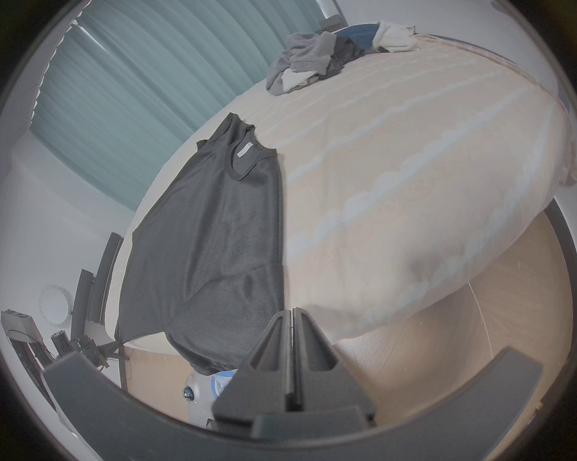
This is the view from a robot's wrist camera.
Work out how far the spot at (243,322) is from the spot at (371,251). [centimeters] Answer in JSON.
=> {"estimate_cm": 11.0}
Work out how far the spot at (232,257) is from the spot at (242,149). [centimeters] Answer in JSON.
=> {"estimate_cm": 20.7}
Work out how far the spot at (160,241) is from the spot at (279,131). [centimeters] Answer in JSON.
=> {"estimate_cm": 31.4}
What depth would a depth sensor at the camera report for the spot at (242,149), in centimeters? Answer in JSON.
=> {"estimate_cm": 25.5}
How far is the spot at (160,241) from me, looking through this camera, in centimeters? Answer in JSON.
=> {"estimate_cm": 26.7}
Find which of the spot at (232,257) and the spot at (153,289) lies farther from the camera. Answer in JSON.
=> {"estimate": "spot at (153,289)"}
